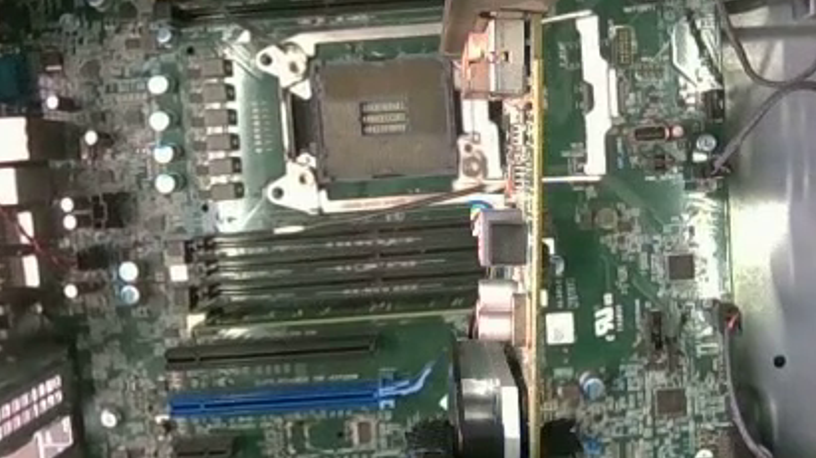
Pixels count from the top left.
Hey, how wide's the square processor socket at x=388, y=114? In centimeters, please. About 5.6 cm.
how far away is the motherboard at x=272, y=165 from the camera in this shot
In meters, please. That's 0.330 m.
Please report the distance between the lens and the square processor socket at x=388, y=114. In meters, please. It's about 0.327 m away.
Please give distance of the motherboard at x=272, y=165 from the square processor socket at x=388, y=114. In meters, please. My estimate is 0.053 m.
